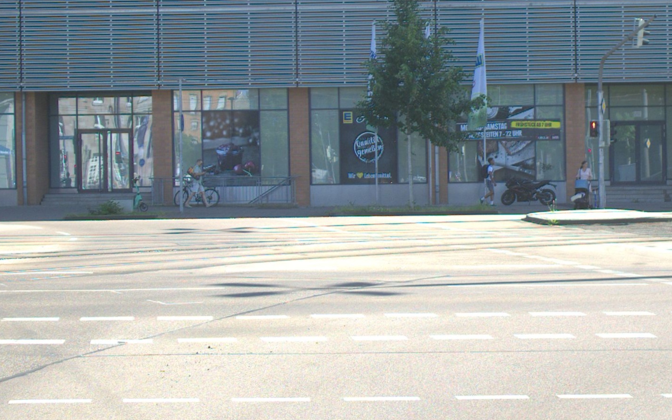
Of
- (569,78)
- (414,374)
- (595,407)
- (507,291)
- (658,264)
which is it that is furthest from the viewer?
(569,78)

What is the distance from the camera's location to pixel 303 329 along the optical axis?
45.8 feet

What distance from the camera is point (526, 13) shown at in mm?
62026

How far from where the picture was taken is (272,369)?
38.1ft

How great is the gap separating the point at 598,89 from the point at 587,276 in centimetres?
4365

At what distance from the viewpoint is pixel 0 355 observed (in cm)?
1227

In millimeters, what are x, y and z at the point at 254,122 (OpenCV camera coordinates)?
(-3167, -3397, 63391)

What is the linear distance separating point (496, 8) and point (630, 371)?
2027 inches

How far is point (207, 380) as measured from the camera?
11.1 metres

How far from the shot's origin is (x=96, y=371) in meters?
11.4

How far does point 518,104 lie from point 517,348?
5050 centimetres

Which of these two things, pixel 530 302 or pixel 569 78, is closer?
pixel 530 302

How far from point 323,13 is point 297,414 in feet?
175

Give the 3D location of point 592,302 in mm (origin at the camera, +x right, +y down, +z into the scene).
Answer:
(2606, 940, 16445)

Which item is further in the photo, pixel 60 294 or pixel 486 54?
pixel 486 54

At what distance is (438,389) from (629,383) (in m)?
1.39

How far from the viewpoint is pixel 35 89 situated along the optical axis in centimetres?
6371

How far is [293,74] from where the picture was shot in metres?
62.6

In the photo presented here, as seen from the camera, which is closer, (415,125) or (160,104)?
(415,125)

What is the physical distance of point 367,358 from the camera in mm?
12247

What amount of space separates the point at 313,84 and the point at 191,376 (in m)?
51.9

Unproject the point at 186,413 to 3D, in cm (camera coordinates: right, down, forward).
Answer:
(-89, 121, 974)

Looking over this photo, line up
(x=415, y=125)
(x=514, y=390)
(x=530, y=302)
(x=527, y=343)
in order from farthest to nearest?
(x=415, y=125)
(x=530, y=302)
(x=527, y=343)
(x=514, y=390)
